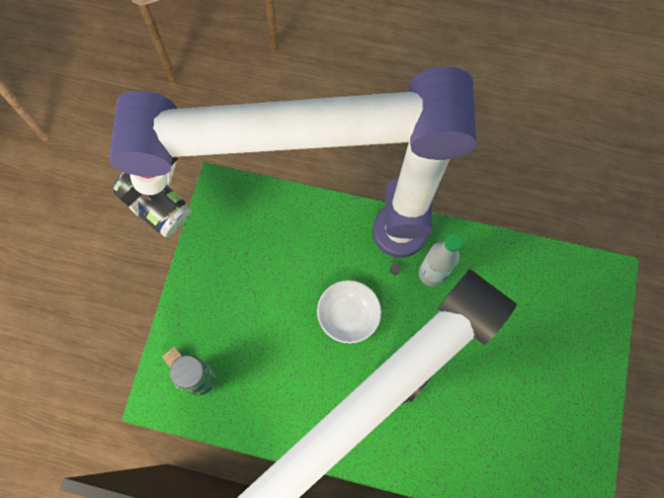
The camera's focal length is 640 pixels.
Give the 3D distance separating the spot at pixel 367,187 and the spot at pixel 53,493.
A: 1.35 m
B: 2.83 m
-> A
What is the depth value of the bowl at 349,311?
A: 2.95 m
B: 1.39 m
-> B
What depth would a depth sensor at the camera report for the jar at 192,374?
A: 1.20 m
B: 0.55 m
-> A
